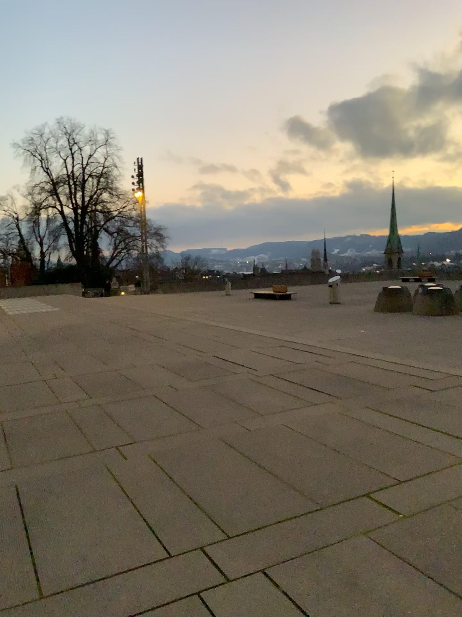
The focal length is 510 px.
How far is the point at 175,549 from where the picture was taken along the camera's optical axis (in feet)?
10.3

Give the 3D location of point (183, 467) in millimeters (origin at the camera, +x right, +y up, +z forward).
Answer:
(-405, -1425, 4406)

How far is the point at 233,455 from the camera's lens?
461 cm

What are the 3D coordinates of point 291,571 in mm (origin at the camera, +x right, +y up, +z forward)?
(343, -1511, 2875)

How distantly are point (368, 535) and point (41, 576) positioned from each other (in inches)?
77.4

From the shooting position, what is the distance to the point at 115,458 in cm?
469

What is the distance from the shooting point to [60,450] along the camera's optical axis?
489cm

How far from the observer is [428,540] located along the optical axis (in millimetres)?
3123

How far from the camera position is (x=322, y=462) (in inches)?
170

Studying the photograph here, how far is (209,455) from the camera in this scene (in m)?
4.63

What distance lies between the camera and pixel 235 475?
4.20 m

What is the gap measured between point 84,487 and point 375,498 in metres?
2.25

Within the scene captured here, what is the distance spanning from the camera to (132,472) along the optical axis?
436cm

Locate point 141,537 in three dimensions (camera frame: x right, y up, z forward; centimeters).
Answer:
(-57, -152, 332)
